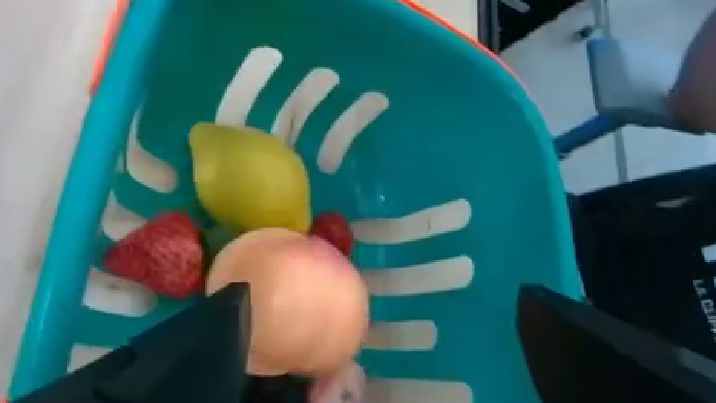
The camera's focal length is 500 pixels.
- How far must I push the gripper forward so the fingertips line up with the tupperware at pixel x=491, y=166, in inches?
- roughly 4.5 in
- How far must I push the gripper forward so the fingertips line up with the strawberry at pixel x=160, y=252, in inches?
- roughly 2.8 in
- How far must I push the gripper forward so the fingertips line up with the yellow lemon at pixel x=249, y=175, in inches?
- roughly 3.5 in
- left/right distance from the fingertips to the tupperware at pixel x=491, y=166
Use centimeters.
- right by 5.4 cm
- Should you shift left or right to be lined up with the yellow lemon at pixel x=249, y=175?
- left
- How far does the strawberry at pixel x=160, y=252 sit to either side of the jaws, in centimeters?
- left by 7.7 cm
